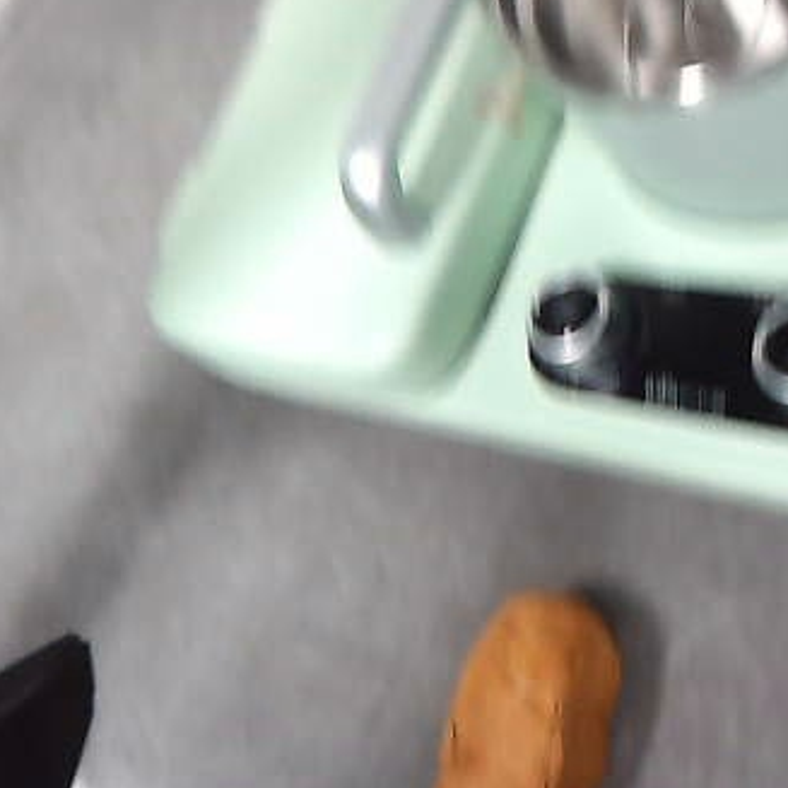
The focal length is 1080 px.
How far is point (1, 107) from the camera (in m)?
0.820
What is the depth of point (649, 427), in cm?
36.6
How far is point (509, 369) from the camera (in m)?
0.404
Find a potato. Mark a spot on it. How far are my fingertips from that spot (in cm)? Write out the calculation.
Where the fingertips would meet: at (476, 666), depth ≈ 12.3 cm
Potato: at (526, 733), depth ≈ 35.8 cm
Forward = object depth − fingertip depth = 35.8 − 12.3 = 23.5 cm
Right of the fingertips ≈ 1.8 cm
Down from the fingertips ≈ 7.9 cm
Distance = √(forward² + right² + down²) = √(23.5² + 1.8² + 7.9²) = 24.9 cm
